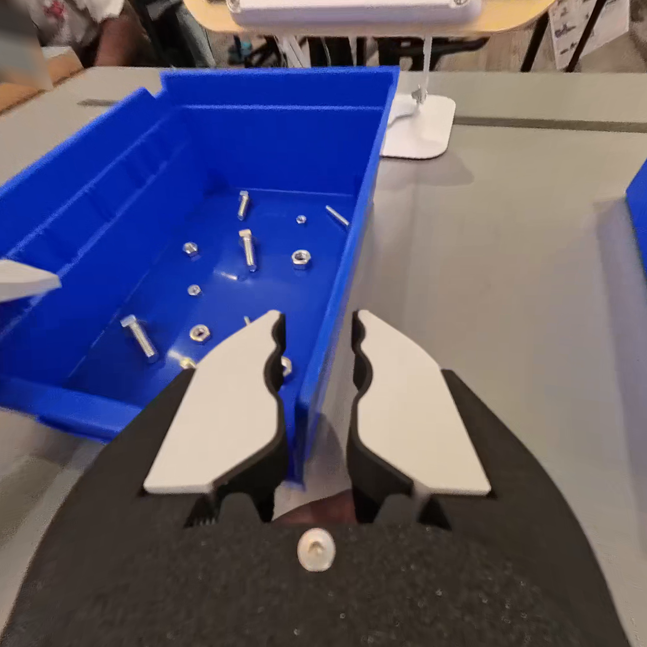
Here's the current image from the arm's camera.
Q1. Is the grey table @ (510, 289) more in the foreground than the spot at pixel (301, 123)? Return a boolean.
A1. true

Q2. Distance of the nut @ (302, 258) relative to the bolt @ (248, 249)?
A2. approximately 0.048 m

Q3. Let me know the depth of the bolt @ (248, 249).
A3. approximately 0.272 m

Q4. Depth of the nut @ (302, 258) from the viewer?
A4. approximately 0.275 m

